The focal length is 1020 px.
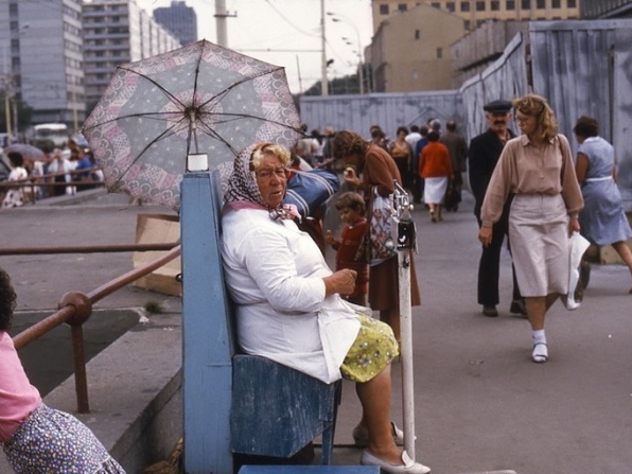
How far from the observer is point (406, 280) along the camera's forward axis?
4.84 meters

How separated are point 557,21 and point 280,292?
29.3ft

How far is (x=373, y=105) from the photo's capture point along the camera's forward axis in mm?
36323

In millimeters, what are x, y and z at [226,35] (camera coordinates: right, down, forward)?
(-1078, -2423, 12288)

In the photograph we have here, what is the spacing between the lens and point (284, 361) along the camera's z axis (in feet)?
14.6

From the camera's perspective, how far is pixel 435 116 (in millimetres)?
35453

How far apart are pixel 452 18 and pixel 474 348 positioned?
7320 centimetres

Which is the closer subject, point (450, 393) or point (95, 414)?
point (95, 414)

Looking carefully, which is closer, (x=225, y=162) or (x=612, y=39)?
(x=225, y=162)

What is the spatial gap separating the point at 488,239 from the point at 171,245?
231cm

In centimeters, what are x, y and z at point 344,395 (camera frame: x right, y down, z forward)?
(18, 103, 665)

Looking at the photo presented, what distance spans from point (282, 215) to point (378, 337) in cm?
71

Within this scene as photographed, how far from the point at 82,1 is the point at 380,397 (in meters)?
2.55

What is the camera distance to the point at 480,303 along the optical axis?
9.18 m

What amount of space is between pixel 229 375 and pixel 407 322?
901 millimetres

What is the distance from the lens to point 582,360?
7.39 metres

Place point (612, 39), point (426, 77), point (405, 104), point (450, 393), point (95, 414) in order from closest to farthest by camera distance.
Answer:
1. point (95, 414)
2. point (450, 393)
3. point (612, 39)
4. point (405, 104)
5. point (426, 77)

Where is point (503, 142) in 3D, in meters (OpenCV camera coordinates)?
(1.66, -0.84, 9.09)

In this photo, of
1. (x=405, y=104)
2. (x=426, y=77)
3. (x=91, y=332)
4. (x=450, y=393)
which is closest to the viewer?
(x=450, y=393)

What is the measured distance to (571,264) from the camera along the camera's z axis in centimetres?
745

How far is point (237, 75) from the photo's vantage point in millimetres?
5704

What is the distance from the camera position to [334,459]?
5319 mm
